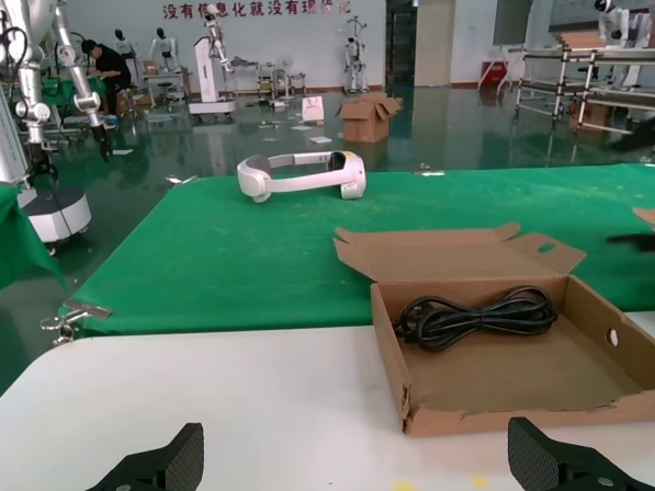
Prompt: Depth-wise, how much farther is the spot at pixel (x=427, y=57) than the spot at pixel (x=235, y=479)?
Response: about 610.1 cm

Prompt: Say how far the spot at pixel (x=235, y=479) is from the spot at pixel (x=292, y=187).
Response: about 66.0 cm

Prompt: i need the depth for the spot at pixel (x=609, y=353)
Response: about 45.6 cm

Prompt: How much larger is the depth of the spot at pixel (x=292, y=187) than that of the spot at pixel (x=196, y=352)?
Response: about 43.1 cm

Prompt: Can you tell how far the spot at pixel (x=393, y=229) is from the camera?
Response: about 80.9 cm

